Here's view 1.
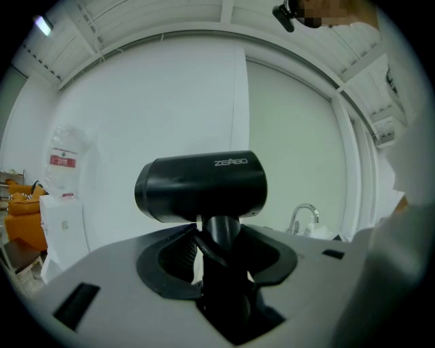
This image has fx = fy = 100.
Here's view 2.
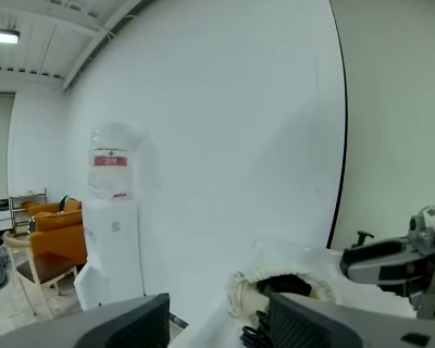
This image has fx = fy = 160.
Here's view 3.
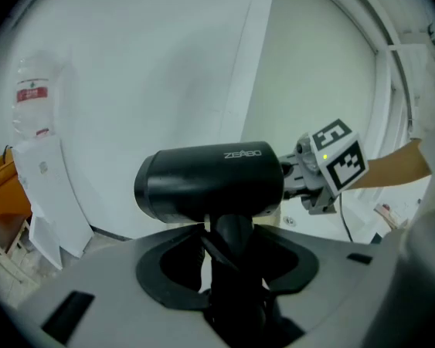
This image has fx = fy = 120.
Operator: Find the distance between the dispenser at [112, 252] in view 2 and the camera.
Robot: 850 mm
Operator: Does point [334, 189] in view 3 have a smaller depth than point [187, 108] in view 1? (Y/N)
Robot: Y
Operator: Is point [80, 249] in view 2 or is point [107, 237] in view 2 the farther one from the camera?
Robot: point [80, 249] in view 2
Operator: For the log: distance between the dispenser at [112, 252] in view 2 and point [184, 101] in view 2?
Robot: 984 mm
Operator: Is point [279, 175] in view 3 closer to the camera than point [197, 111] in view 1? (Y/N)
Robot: Y
